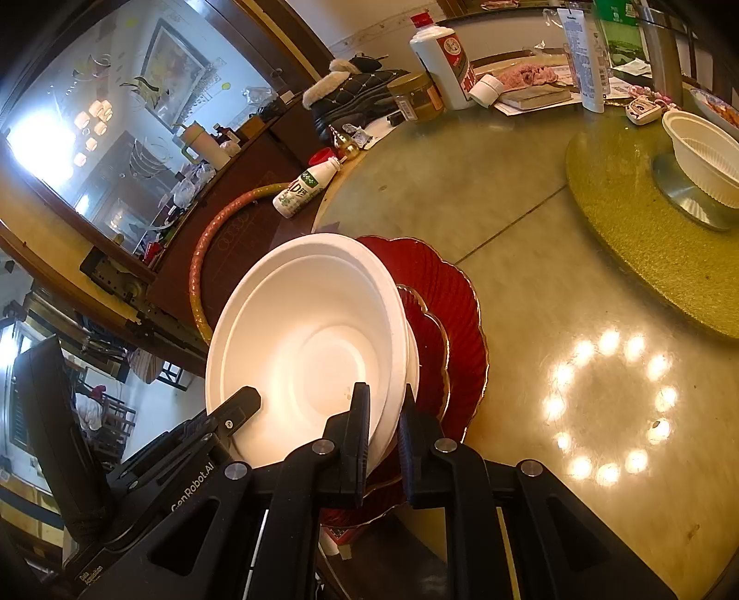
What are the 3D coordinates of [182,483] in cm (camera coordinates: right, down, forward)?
(-7.9, 6.7, 8.0)

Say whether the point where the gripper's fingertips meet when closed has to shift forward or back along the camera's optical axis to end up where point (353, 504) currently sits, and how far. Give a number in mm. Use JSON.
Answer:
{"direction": "back", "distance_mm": 62}

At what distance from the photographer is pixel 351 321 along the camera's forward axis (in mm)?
183

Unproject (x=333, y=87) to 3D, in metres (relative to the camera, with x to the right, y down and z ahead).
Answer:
(-0.094, -0.496, 0.459)

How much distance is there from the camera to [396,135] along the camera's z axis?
1.454 ft

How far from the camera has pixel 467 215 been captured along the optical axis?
0.941ft

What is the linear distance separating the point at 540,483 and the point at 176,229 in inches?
48.27

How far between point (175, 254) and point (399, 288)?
1.070m

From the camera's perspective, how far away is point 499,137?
0.318m

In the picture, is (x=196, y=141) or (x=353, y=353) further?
(x=196, y=141)

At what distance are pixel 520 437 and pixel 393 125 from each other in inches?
22.87

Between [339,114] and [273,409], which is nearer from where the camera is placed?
[273,409]

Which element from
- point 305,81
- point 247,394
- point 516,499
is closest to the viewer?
point 516,499

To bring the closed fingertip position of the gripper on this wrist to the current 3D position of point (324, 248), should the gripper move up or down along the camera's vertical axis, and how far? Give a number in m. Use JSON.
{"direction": "up", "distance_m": 0.075}

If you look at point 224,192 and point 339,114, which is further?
point 224,192

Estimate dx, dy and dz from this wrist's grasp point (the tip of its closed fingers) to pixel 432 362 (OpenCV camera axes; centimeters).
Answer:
(3.1, -1.1, 3.4)

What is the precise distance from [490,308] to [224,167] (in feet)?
4.007

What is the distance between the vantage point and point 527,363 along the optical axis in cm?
19.3

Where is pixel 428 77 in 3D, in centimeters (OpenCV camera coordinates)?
(8.2, -38.4, 32.7)

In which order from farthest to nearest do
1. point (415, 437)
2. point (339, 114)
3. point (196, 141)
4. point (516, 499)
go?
1. point (196, 141)
2. point (339, 114)
3. point (415, 437)
4. point (516, 499)

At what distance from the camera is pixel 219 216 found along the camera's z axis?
954 mm

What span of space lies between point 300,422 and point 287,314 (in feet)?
0.251

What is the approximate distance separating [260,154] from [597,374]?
1368 mm

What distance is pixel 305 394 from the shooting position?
19.0 centimetres

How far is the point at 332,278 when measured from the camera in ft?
0.557

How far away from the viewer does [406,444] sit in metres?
0.084

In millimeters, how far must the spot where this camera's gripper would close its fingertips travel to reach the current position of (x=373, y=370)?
42
